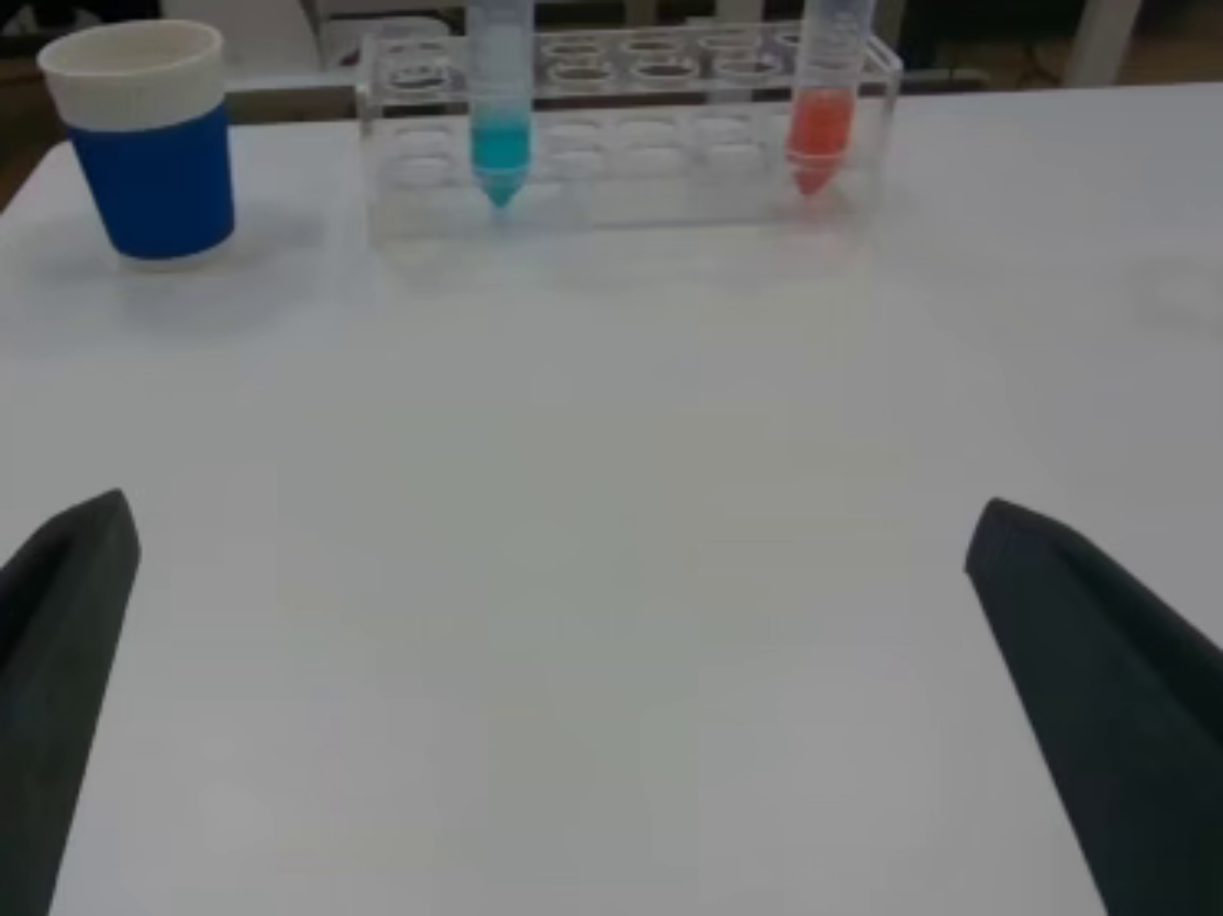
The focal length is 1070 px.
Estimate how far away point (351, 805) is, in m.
0.271
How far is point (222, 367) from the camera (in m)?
0.429
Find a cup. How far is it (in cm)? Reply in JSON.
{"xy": [153, 126], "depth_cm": 44.1}
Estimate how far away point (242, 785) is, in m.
0.277
